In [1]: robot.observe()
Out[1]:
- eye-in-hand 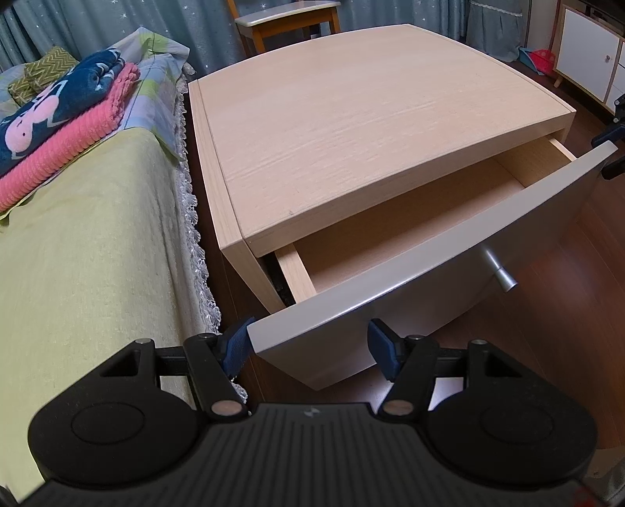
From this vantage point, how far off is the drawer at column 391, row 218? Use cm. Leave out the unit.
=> 30.0
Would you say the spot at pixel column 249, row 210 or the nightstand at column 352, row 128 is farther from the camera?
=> nightstand at column 352, row 128
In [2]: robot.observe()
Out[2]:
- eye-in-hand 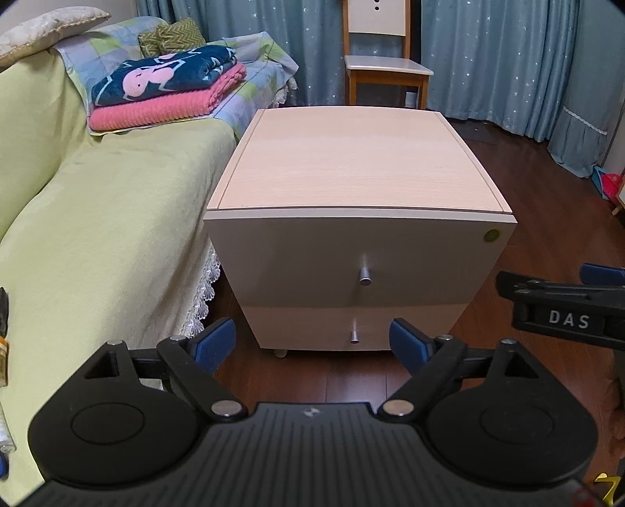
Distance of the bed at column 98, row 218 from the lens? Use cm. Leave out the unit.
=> 42.5
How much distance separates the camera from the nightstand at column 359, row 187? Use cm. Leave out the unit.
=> 33.7
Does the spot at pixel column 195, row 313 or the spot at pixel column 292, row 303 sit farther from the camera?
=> spot at pixel column 195, row 313
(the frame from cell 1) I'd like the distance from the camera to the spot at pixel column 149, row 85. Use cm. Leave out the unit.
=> 67.1
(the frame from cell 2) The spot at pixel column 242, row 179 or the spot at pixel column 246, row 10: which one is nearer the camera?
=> spot at pixel column 242, row 179
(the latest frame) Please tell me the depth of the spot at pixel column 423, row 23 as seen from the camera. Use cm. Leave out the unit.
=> 120.8
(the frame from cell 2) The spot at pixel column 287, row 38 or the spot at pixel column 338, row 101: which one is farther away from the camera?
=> spot at pixel column 338, row 101
